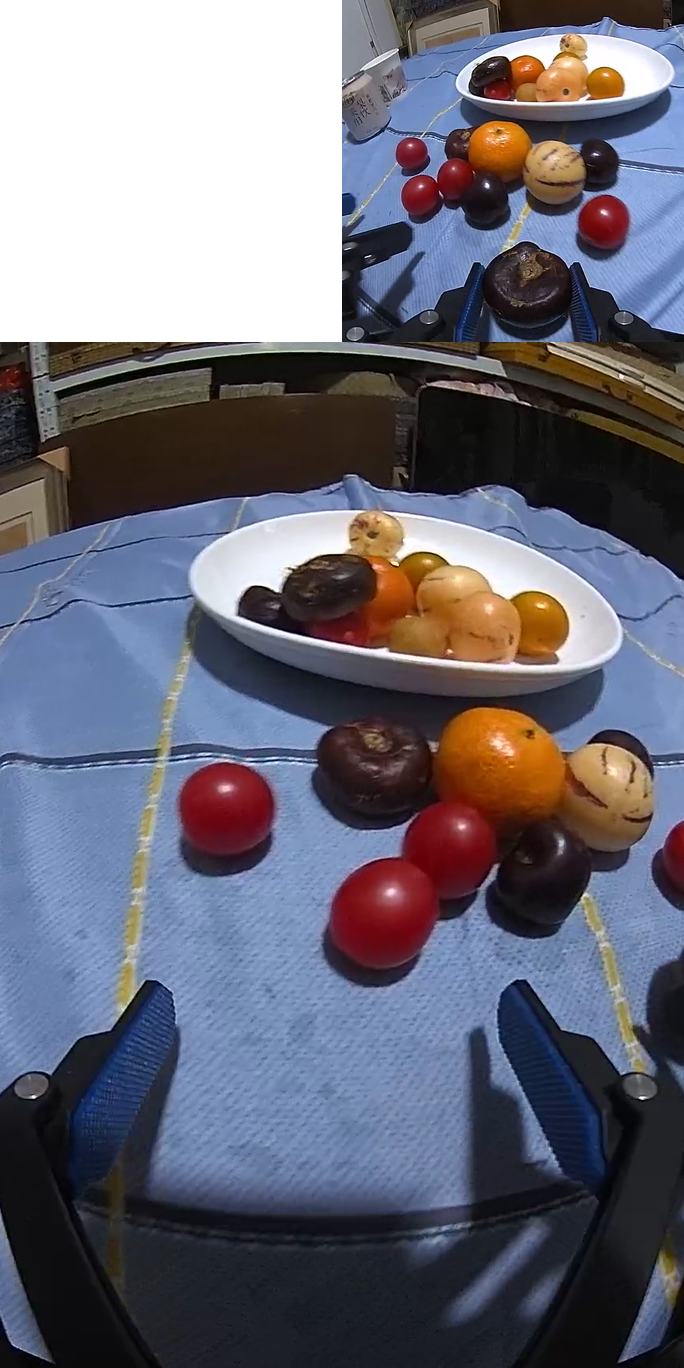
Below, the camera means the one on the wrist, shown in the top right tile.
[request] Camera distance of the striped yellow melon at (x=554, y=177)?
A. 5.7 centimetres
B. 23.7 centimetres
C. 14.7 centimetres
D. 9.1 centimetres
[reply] C
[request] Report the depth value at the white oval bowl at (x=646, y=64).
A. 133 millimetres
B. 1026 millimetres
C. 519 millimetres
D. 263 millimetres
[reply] D
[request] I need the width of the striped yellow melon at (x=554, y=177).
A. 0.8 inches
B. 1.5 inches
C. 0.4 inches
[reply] B
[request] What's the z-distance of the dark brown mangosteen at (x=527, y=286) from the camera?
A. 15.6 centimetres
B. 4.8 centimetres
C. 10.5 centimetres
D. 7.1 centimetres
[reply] C
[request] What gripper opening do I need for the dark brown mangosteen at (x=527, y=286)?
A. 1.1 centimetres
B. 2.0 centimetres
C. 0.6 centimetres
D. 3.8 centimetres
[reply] D
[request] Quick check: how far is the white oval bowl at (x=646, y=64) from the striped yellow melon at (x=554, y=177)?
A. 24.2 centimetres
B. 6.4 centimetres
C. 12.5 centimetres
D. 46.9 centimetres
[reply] A
